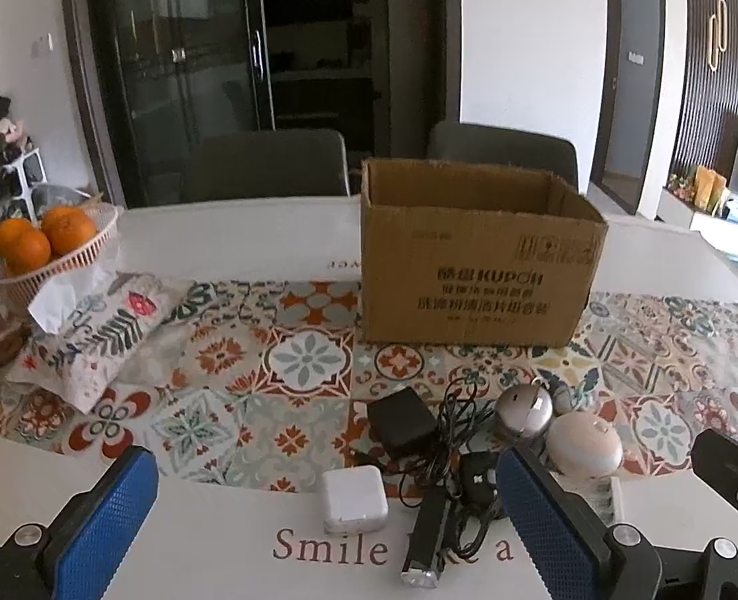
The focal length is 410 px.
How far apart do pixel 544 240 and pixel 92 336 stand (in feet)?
1.442

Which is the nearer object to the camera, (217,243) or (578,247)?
(578,247)

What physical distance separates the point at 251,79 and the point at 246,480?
157.4 cm

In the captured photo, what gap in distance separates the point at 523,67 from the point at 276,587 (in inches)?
64.70

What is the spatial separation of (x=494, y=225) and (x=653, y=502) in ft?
0.921

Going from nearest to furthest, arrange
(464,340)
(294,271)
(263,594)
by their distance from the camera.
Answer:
(263,594) < (464,340) < (294,271)

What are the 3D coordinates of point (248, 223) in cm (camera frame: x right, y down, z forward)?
(-20.3, -13.2, 67.3)

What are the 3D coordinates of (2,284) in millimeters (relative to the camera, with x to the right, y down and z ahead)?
(-522, -36, 417)

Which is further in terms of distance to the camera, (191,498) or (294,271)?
(294,271)

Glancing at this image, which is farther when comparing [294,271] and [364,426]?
[294,271]

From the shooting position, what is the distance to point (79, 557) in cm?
5.5

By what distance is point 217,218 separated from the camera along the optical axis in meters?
0.696

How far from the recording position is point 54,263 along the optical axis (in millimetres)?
439

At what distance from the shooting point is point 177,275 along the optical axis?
0.539 metres

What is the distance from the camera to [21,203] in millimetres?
1338

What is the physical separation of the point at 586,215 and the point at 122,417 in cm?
50.7

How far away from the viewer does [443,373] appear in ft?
1.278

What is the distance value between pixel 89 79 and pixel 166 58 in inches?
14.00

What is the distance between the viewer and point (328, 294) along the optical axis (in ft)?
1.635

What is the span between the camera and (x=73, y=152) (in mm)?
1430

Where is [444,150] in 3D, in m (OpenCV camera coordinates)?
(0.177, -0.341, 0.888)

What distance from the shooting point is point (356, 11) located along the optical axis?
2350mm

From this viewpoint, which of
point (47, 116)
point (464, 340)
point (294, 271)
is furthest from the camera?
point (47, 116)
